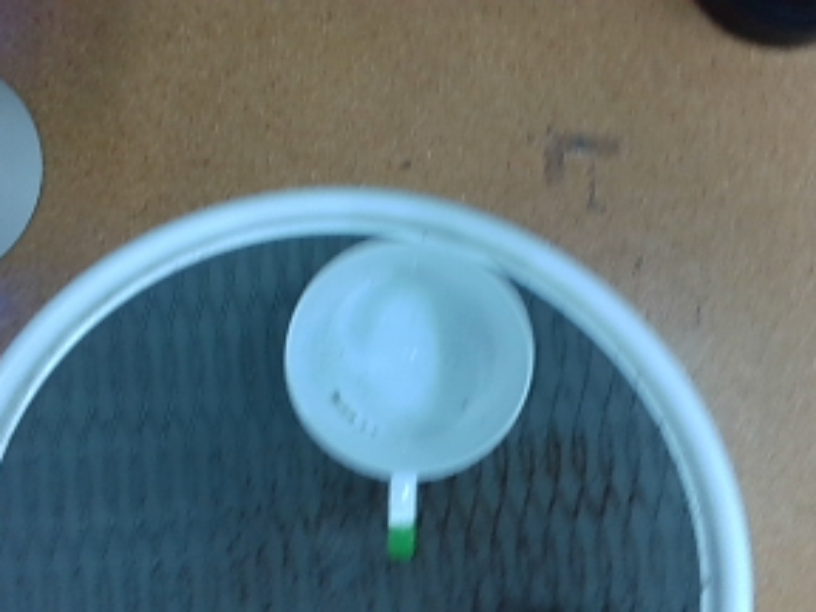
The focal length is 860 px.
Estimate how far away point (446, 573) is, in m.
0.330
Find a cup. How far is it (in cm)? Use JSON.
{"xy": [409, 355], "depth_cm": 32.1}
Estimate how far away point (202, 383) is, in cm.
33.4
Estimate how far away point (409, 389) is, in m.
0.322
